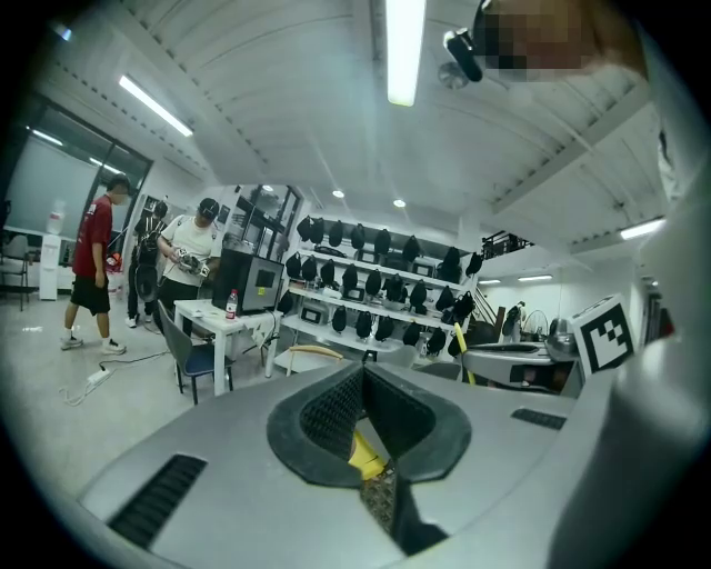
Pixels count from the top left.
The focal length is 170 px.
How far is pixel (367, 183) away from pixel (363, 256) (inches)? 54.3 inches.
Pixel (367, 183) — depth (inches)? 93.0 inches.
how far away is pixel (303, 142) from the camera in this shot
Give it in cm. 176.8 centimeters.
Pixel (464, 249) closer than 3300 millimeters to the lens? Yes.
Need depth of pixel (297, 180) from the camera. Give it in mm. 2398 millimeters.
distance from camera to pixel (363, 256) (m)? 1.762 meters.
